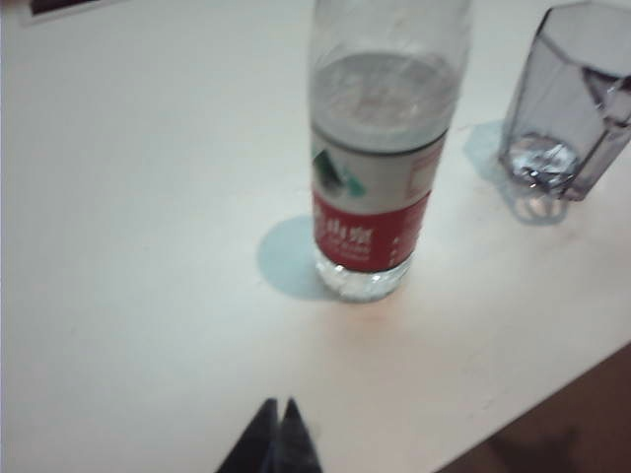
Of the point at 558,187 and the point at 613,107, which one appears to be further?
the point at 558,187

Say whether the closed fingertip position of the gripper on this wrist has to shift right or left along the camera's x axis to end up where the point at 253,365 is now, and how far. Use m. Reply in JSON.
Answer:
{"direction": "left", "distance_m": 0.032}

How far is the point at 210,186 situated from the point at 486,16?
13.92 inches

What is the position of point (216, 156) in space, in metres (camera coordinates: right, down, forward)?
(-0.087, -0.066, 0.364)

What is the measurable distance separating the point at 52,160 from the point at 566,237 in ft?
1.301

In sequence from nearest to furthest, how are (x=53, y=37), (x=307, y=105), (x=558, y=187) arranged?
(x=558, y=187), (x=307, y=105), (x=53, y=37)

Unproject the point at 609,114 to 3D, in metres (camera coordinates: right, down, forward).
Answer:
(0.156, -0.067, 0.246)

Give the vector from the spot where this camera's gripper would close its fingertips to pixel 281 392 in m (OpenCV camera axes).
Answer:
(-0.015, 0.050, 0.159)

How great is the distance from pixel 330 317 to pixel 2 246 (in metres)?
0.237

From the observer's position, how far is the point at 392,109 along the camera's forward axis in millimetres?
171

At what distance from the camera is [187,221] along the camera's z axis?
32.6 centimetres

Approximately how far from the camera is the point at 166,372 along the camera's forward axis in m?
0.262

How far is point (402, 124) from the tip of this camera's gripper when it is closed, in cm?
12.1

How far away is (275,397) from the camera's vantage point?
253 millimetres

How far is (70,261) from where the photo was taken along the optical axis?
0.307 meters

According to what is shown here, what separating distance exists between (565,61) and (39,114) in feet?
1.359

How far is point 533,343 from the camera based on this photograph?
269 millimetres

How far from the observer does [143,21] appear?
1.595 ft

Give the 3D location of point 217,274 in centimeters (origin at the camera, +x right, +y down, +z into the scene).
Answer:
(-7.1, 2.5, 30.0)

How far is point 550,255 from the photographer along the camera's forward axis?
30.4 centimetres

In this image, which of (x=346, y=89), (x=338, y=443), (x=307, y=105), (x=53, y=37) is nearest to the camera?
(x=346, y=89)

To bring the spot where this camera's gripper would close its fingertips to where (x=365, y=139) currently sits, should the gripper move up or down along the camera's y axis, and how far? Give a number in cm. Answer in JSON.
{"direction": "up", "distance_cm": 7.7}

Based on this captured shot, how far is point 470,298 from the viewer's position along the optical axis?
28.6 cm

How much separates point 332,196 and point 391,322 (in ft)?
0.342

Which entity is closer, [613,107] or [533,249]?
[613,107]

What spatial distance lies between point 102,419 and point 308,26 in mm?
411
